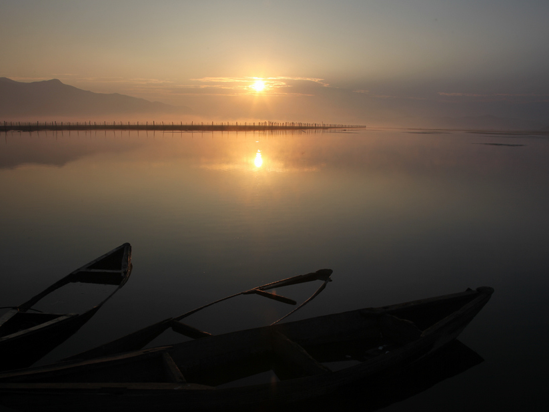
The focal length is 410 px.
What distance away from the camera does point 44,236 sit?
9.27 metres

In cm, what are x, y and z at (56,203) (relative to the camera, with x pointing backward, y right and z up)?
(-1298, -706, 7)

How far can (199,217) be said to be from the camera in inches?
448

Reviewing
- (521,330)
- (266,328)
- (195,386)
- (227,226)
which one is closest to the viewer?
(195,386)

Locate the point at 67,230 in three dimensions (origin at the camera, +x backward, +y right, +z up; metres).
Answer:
(-9.81, -5.07, -0.60)

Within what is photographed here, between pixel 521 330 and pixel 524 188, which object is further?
pixel 524 188

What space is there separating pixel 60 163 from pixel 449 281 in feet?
79.4

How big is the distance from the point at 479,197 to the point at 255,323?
491 inches

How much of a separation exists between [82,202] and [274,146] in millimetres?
35969

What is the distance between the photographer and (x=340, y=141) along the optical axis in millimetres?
55703

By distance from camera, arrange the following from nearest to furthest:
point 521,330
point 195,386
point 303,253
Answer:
point 195,386, point 521,330, point 303,253

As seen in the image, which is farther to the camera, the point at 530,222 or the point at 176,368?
the point at 530,222

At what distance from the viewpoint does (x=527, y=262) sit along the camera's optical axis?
8.53 metres

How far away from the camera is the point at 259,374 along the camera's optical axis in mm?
4587

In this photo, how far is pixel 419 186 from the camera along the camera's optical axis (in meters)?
17.6

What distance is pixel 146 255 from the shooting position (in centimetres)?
824

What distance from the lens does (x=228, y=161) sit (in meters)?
27.2

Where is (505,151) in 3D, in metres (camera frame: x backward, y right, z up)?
(-39.05, 21.78, 5.10)

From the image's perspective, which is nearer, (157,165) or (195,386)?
(195,386)

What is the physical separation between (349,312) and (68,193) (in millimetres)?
12839

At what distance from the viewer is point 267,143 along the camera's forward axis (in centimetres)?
5681

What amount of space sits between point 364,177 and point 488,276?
1242 centimetres

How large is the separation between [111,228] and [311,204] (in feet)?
20.7
